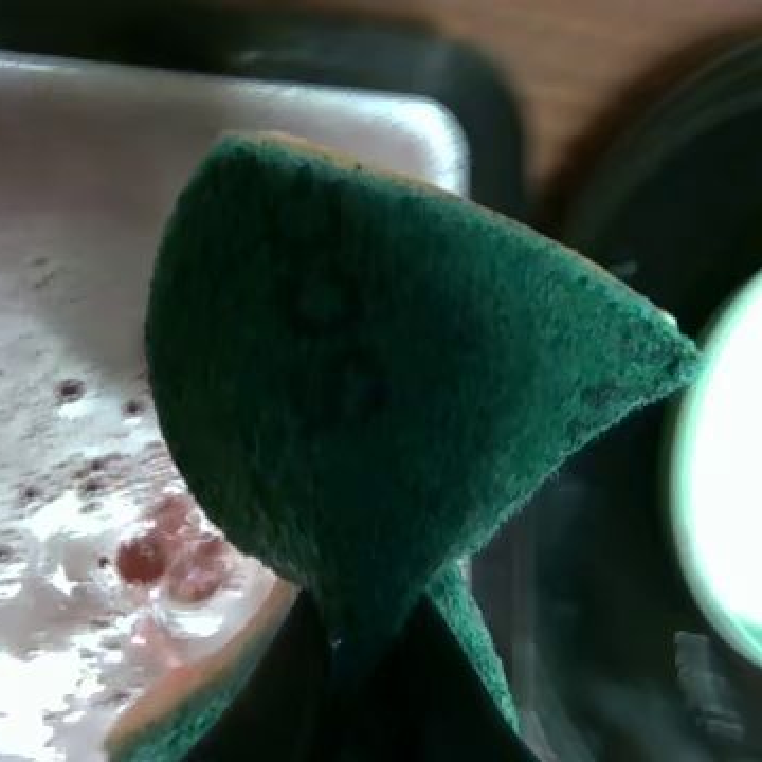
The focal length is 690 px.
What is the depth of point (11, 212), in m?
0.18
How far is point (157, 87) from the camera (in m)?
0.19
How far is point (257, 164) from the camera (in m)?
0.08
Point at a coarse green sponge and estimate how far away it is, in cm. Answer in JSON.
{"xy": [379, 360], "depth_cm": 7.6}
